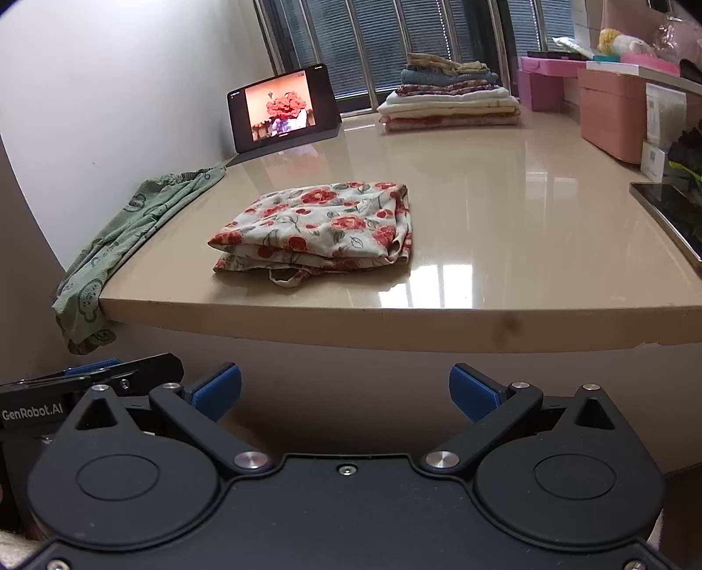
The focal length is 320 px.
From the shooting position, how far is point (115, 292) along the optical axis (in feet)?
1.12

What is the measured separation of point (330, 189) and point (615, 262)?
264 millimetres

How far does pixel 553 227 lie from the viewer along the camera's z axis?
23.8cm

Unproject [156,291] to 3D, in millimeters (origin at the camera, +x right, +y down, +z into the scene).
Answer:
(-206, 6, 311)

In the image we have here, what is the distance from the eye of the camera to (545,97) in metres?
0.57

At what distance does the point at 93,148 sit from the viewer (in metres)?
0.45

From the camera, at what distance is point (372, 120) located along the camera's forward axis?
2.500 ft

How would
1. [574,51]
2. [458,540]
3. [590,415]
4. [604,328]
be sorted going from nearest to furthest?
[458,540]
[590,415]
[604,328]
[574,51]

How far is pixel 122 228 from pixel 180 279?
1.003 ft

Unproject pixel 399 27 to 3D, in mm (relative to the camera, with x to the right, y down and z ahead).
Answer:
(143, -701, 672)

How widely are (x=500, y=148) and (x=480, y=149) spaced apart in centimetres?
3.2

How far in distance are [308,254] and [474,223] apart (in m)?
0.15

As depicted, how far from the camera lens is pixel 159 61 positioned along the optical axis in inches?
21.61

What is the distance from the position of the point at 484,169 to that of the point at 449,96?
0.890ft

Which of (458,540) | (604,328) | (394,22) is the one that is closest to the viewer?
(458,540)

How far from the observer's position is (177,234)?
43.0 centimetres

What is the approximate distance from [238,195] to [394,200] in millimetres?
318

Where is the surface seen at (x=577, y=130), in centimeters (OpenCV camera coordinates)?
(44.0, -29.7, 45.3)

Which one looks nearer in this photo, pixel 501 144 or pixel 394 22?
pixel 501 144

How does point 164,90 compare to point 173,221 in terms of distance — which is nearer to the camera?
point 173,221

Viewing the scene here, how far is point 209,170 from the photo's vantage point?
62.4 cm

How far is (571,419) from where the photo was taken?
62 mm

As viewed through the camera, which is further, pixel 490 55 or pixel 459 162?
pixel 490 55
